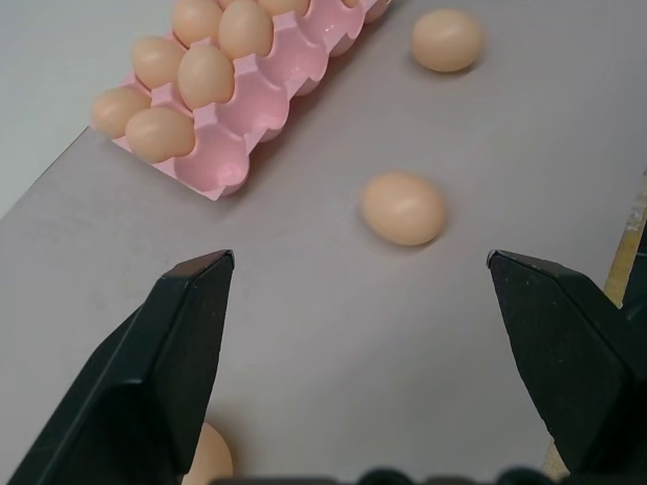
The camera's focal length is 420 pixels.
Query: Is the surface at (256, 113) less than 100 millimetres away from where the picture was taken? True or false?
Result: false
Query: How far apart are the surface at (212, 225) and the surface at (215, 193) in real space, point to point?
Result: 31 millimetres
Query: The surface at (215, 193) vs the surface at (190, 413): is the first one farther from the camera? True or false?
Result: true
Query: Measure the straight-line distance from the surface at (190, 413) to the surface at (366, 281).
Result: 168 millimetres
Query: From where the camera stands, is the surface at (212, 225) or the surface at (366, 281) closer?
Result: the surface at (366, 281)
Query: How far into the scene is the surface at (212, 116), counting from the camera?
Result: 267 millimetres
Query: please estimate depth for the surface at (315, 250)
Result: 248 millimetres
